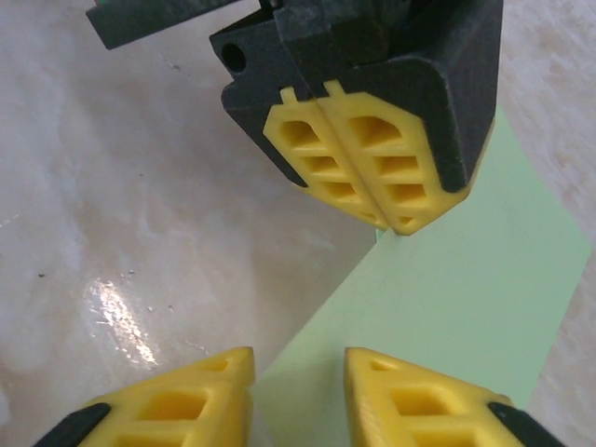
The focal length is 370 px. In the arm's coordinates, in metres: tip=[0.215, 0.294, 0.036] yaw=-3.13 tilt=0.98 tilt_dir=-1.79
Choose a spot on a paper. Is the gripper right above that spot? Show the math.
Paper: at (466, 298)
Where the gripper would land: (273, 376)
Error right in the image ≈ 0.084 m
Error up in the image ≈ 0.034 m
Image right, in the arm's axes = (cos(yaw), sin(yaw)) = (cos(-3.13), sin(-3.13)) = (-1.000, -0.012)
Image up, in the arm's axes = (-sin(yaw), cos(yaw)) = (0.012, -1.000)
Move = error right × image right + error up × image up = 0.084 × (-1.000, -0.012) + 0.034 × (0.012, -1.000) = (-0.084, -0.035) m
New position = tip + move = (0.215, 0.294) + (-0.084, -0.035) = (0.131, 0.259) m
Length of the move = √((-0.084)² + (-0.035)²) = 0.091 m
Lined up (within 0.02 m)? 0.091 ≥ 0.02, so no
